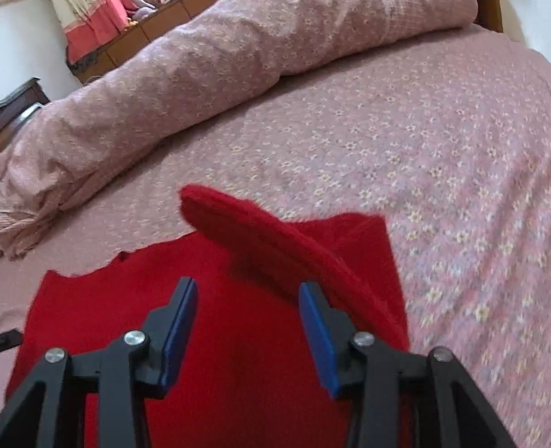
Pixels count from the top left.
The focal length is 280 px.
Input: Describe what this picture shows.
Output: Black grippers with blue fingers reach toward a red garment lying on a bed with a pink flowered cover, with a roll of similar fabric behind it.
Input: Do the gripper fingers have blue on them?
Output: Yes, they do.
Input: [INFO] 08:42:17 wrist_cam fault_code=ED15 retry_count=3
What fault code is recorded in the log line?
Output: ED15
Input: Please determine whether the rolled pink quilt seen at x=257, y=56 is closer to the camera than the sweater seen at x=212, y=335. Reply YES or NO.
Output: NO
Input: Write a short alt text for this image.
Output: A red garment lies on a flowered pink bed in front of robot grippers.
